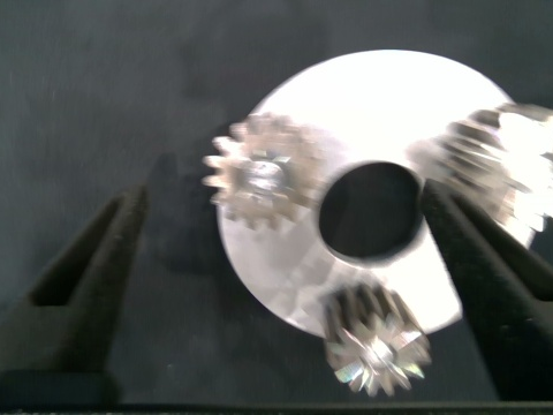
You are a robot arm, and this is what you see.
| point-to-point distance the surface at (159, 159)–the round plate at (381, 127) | 9.8cm |
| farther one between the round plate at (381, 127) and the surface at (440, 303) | The surface at (440, 303) |
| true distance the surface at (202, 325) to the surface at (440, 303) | 12.1cm |
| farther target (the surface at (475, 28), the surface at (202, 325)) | The surface at (202, 325) |
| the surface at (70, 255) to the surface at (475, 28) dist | 16.3cm |
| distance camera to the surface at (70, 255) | 8.5cm |
